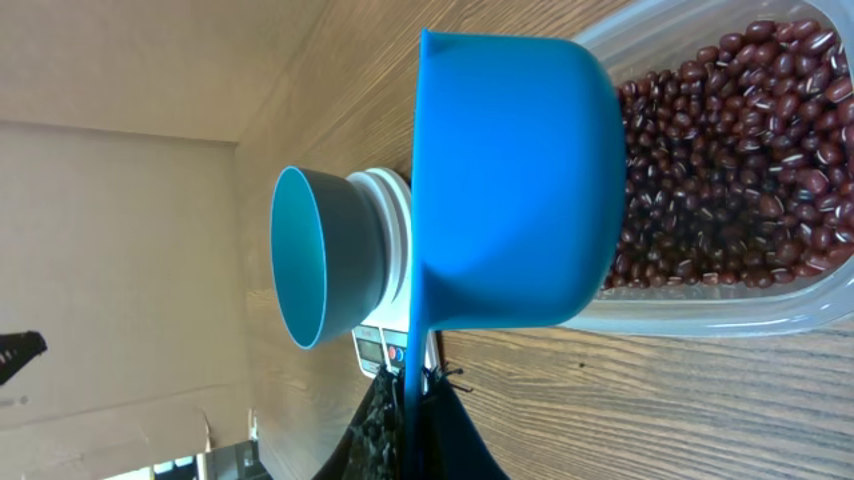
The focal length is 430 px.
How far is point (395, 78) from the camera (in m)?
0.432
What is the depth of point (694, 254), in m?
0.173
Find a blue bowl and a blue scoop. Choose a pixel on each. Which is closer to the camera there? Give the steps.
Blue bowl: pixel (324, 224), depth: about 33.2 cm
Blue scoop: pixel (521, 152), depth: about 8.9 cm
Compare the depths: 8.9 < 33.2
Closer: blue scoop
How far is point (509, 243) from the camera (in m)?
0.089
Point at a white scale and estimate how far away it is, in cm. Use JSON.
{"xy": [380, 332], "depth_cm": 44.2}
